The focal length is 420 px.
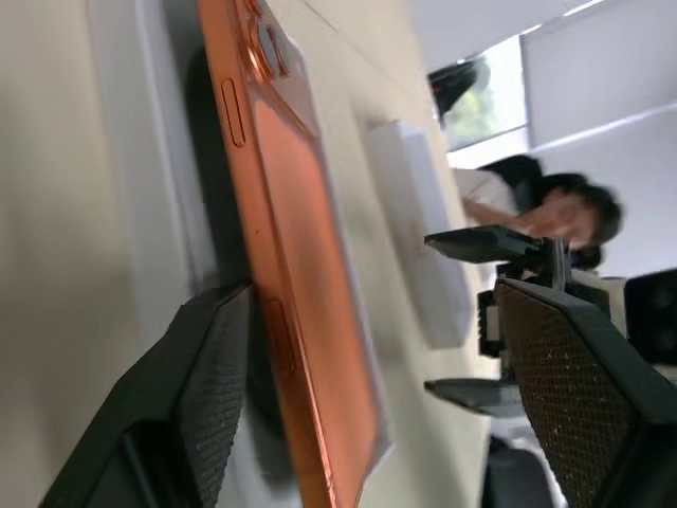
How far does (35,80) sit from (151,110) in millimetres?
30

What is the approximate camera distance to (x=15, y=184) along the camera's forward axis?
3.41 inches

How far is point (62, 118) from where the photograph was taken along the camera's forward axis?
10.0cm

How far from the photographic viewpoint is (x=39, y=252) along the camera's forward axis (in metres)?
0.088

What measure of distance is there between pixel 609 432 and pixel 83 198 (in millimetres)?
116

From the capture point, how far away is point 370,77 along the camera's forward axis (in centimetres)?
37.8

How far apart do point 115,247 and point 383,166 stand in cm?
26.6

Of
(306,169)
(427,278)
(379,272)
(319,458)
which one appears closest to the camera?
(319,458)

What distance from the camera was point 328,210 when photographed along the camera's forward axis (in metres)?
0.188

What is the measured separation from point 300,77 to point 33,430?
142 mm

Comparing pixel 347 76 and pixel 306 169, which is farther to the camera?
pixel 347 76

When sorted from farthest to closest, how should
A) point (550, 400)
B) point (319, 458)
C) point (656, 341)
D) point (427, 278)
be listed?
point (427, 278) → point (656, 341) → point (319, 458) → point (550, 400)

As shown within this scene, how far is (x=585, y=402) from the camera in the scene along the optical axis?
6.6 cm

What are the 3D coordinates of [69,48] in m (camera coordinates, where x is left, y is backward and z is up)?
(0.070, -0.106, 0.054)

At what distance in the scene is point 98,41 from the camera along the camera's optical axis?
0.373 feet

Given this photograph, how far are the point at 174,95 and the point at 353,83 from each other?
22.8 cm

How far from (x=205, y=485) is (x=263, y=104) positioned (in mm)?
93

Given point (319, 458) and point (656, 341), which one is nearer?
point (319, 458)

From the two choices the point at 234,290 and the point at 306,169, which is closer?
the point at 234,290

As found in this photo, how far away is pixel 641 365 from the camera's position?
6.2 cm

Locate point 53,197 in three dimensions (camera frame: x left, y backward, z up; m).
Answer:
(0.065, -0.093, 0.013)

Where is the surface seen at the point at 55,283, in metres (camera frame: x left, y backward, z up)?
(0.062, -0.089, -0.006)

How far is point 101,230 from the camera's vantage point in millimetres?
102
